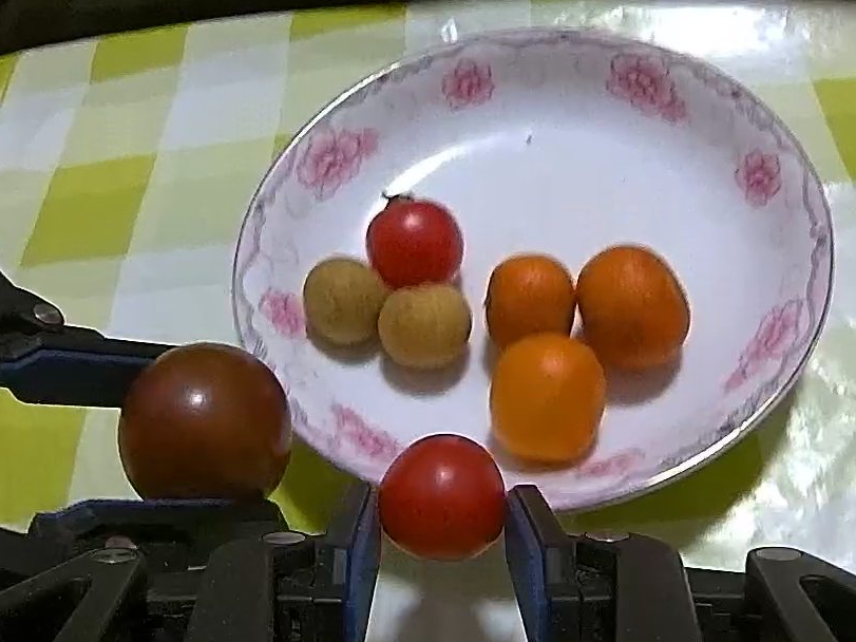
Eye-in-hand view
Would the small tan round fruit @ (429, 319) go between two walls 6 centimetres apart? (yes/no)

Yes

Can you tell how far the small tan round fruit @ (429, 319) is from the camera?

22.3 centimetres

